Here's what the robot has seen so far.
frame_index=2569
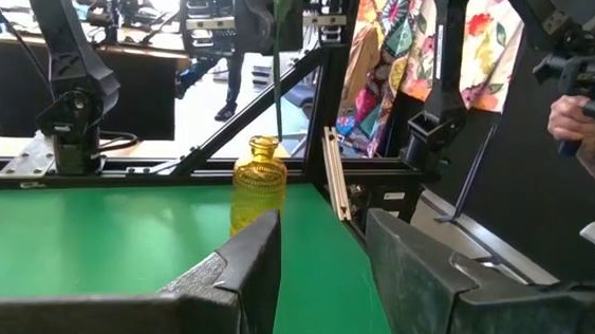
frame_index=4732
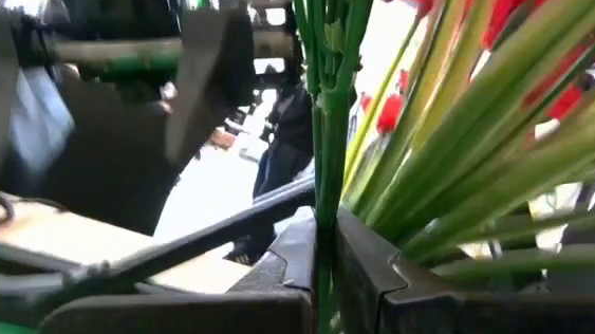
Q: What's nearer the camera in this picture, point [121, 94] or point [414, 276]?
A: Point [414, 276].
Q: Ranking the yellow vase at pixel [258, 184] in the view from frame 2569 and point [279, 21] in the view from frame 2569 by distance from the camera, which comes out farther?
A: The yellow vase at pixel [258, 184] in the view from frame 2569.
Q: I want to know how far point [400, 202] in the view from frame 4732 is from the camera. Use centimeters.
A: Roughly 11.4 cm.
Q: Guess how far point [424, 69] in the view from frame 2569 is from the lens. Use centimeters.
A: Roughly 241.9 cm.
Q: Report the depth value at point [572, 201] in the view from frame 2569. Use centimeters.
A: Roughly 168.0 cm.
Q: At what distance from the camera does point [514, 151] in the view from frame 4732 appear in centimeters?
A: Roughly 11.6 cm.
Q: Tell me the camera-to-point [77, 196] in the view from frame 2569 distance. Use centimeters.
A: Roughly 45.2 cm.
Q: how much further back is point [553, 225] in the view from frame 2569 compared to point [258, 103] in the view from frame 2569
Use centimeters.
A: Roughly 125.4 cm.
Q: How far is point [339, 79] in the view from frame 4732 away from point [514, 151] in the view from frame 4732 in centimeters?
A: Roughly 6.9 cm.
